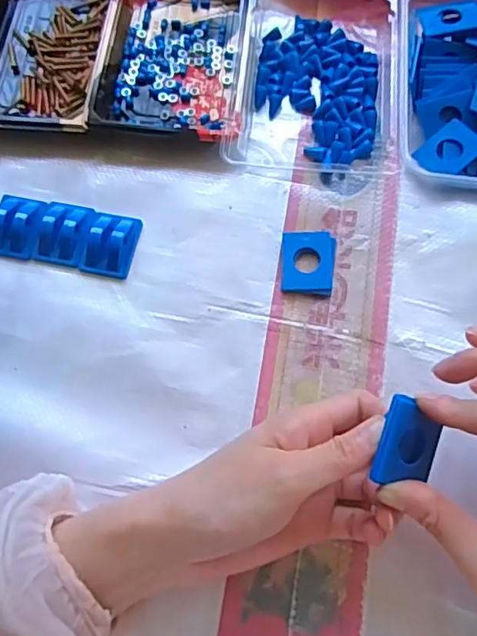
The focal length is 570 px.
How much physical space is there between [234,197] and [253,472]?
195mm

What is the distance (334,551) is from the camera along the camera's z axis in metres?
0.331

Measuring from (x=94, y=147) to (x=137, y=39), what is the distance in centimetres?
10.1

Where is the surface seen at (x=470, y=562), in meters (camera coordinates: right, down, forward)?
(0.105, 0.109, 0.271)

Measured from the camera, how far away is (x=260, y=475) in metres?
0.280

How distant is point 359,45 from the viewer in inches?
16.63

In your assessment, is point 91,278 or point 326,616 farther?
point 91,278

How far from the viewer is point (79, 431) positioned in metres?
0.352

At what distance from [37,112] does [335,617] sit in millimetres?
388

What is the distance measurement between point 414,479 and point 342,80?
284 mm

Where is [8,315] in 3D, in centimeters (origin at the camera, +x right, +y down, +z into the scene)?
(-15.2, -0.2, 38.1)

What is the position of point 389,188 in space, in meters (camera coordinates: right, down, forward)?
(0.105, -0.090, 0.392)

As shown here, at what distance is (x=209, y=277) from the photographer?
382 millimetres

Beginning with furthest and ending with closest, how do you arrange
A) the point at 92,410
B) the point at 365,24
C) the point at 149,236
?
the point at 365,24
the point at 149,236
the point at 92,410

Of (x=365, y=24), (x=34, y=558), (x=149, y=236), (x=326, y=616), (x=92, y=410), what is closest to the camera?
(x=34, y=558)

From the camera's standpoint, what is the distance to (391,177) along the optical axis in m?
0.393

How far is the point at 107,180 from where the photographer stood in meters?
0.404

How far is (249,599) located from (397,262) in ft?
0.717

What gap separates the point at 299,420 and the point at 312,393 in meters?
0.055

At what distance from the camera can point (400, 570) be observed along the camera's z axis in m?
0.324

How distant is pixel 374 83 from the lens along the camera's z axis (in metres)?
0.412

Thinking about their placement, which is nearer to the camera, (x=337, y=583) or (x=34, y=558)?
(x=34, y=558)

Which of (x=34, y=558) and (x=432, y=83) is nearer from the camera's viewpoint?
(x=34, y=558)
